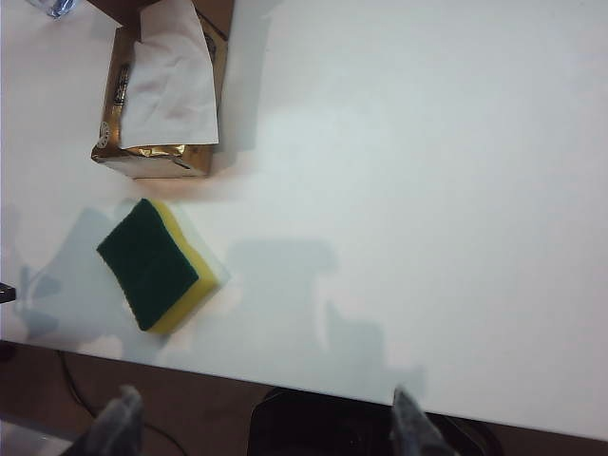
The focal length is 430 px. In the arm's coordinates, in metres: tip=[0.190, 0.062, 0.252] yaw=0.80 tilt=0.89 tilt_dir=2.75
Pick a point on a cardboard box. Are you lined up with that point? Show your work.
Cardboard box: pixel (155, 161)
Spot straight below the gripper: (436, 361)
Offset right in the picture ≈ -0.225 m
Offset up in the picture ≈ 0.161 m
Picture right, in the arm's axes = (cos(yaw), sin(yaw)) = (cos(0.80), sin(0.80)) = (0.697, 0.717)
Picture up, in the arm's axes = (-sin(yaw), cos(yaw)) = (-0.717, 0.697)
Move = offset right × picture right + offset up × picture up = -0.225 × (0.697, 0.717) + 0.161 × (-0.717, 0.697) = (-0.272, -0.049) m
Target = tip + move = (0.190, 0.062) + (-0.272, -0.049) = (-0.082, 0.013) m
Length of the move = √((-0.272)² + (-0.049)²) = 0.276 m
Lined up (within 0.02 m)? 0.276 ≥ 0.02, so no
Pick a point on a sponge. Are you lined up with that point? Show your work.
Sponge: pixel (163, 275)
Spot straight below the gripper: (436, 361)
Offset right in the picture ≈ -0.220 m
Offset up in the picture ≈ 0.063 m
Picture right, in the arm's axes = (cos(yaw), sin(yaw)) = (cos(0.80), sin(0.80)) = (0.697, 0.717)
Picture up, in the arm's axes = (-sin(yaw), cos(yaw)) = (-0.717, 0.697)
Move = offset right × picture right + offset up × picture up = -0.220 × (0.697, 0.717) + 0.063 × (-0.717, 0.697) = (-0.199, -0.114) m
Target = tip + move = (0.190, 0.062) + (-0.199, -0.114) = (-0.009, -0.052) m
Length of the move = √((-0.199)² + (-0.114)²) = 0.229 m
Lined up (within 0.02 m)? 0.229 ≥ 0.02, so no
